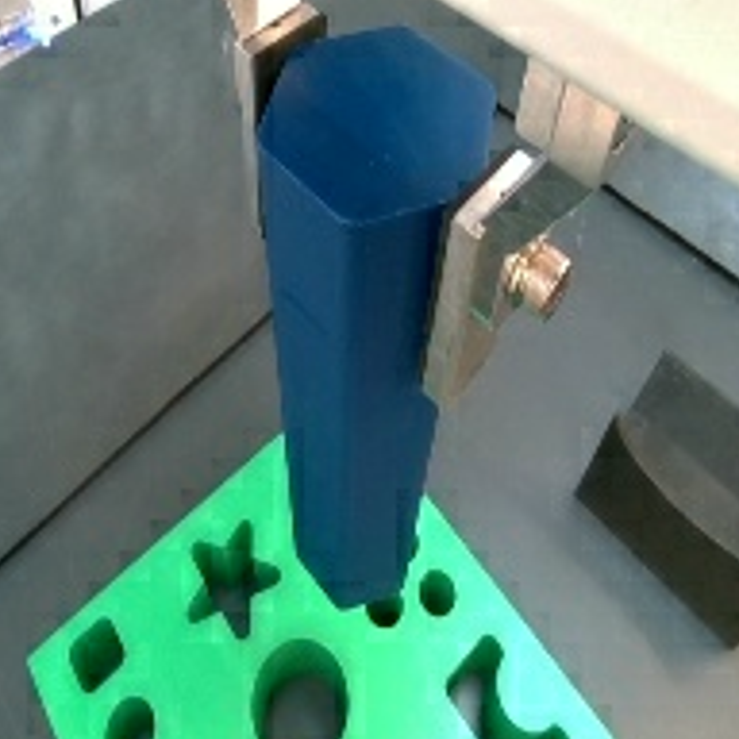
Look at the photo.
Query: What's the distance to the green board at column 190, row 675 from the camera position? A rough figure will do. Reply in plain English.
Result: It's 33 cm away.
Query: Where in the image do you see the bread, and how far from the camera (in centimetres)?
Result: The camera can't see the bread from here.
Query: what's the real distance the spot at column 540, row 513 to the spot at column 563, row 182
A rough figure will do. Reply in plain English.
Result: Roughly 36 cm.
